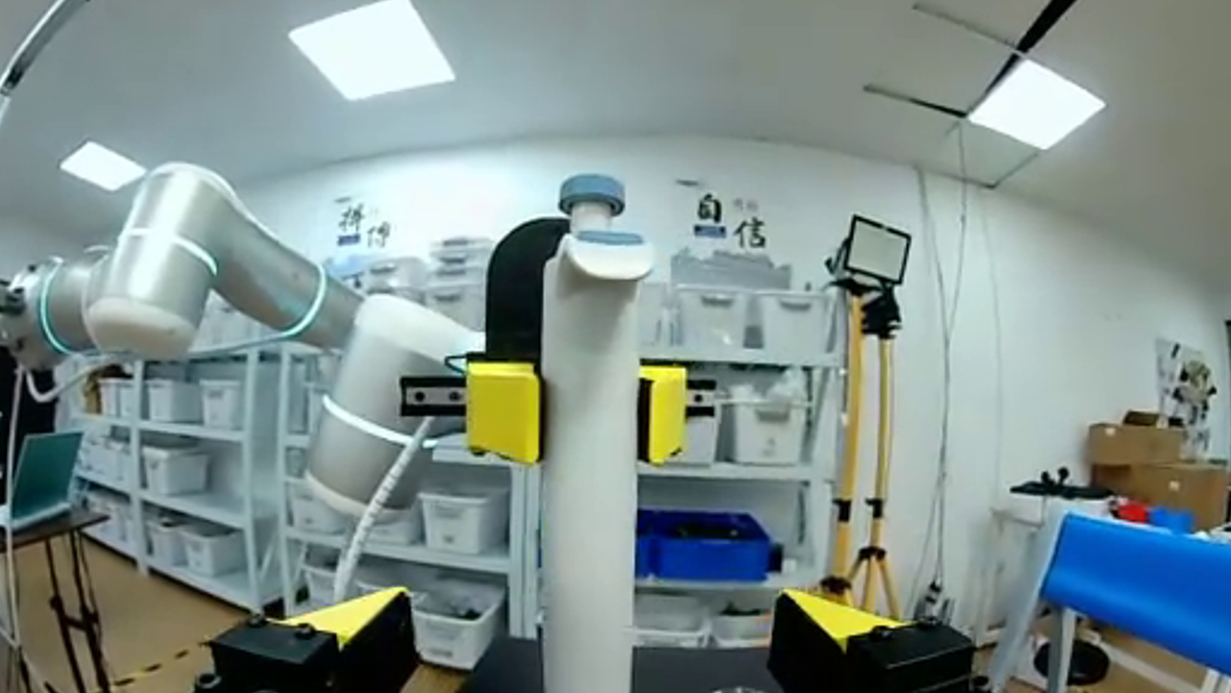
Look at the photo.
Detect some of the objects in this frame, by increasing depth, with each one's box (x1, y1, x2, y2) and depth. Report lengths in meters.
- blue plastic bin: [644, 510, 772, 582], 1.713 m
- white storage bin: [726, 380, 808, 464], 1.724 m
- white storage bin: [414, 580, 505, 669], 1.737 m
- white storage bin: [753, 291, 834, 359], 1.780 m
- white storage bin: [637, 282, 671, 346], 1.826 m
- white storage bin: [676, 286, 750, 349], 1.834 m
- yellow tripod: [822, 284, 902, 618], 1.861 m
- white storage bin: [418, 491, 507, 553], 1.885 m
- white storage bin: [426, 279, 486, 330], 1.911 m
- white storage bin: [289, 481, 349, 534], 1.952 m
- white storage bin: [635, 594, 707, 647], 1.991 m
- white storage bin: [200, 380, 243, 431], 2.014 m
- white storage bin: [142, 445, 209, 496], 2.084 m
- white storage bin: [144, 380, 202, 424], 2.126 m
- white storage bin: [178, 525, 245, 578], 2.130 m

